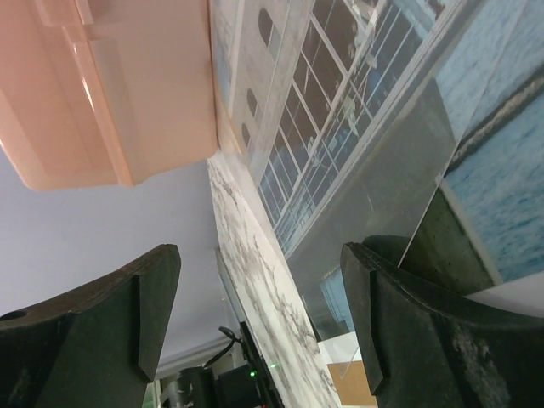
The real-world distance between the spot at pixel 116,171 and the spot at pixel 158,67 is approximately 12 cm.
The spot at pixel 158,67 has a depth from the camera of 31 cm.
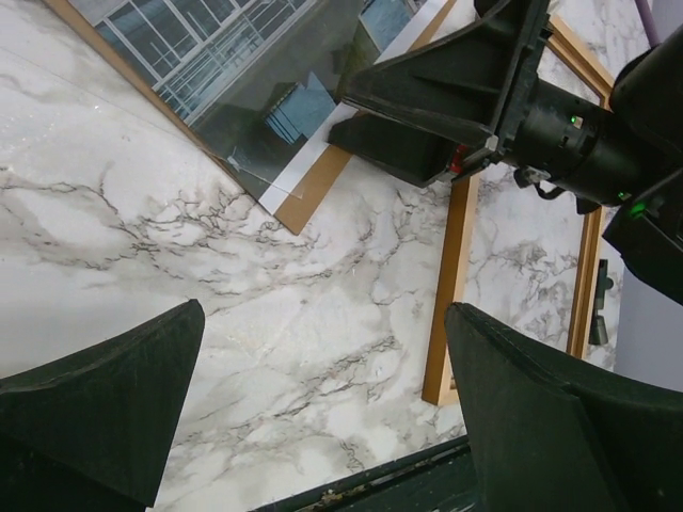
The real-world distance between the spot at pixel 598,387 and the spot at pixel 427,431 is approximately 37 cm.
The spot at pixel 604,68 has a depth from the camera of 57 cm.
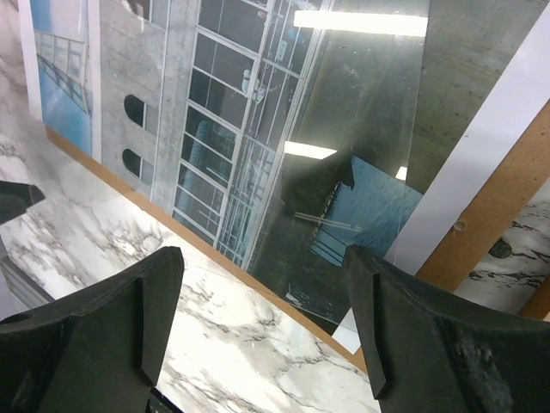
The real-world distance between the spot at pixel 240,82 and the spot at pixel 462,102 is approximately 9 cm.
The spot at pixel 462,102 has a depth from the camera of 11 cm.
